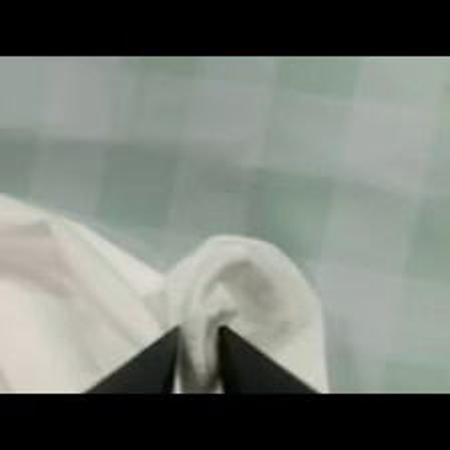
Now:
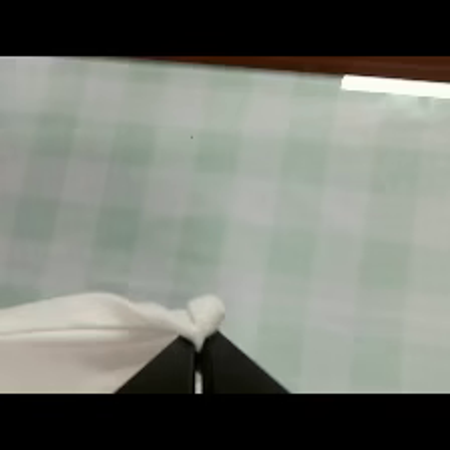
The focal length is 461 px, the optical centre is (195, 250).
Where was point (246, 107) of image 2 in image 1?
out of view
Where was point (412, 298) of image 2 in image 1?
out of view
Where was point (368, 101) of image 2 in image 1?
out of view
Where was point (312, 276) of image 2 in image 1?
out of view
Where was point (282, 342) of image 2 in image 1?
out of view
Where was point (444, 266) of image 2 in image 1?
out of view
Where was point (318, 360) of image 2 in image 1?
out of view
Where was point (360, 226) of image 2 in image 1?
out of view
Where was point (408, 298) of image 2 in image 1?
out of view
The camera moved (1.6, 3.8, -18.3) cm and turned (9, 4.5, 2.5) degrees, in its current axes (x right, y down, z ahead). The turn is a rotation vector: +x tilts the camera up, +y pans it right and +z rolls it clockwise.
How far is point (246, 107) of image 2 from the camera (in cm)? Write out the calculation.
In image 1: out of view, so can't triangulate
Estimated depth ≈ 42.1 cm
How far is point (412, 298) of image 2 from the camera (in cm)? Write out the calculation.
In image 1: out of view, so can't triangulate
Estimated depth ≈ 37.7 cm
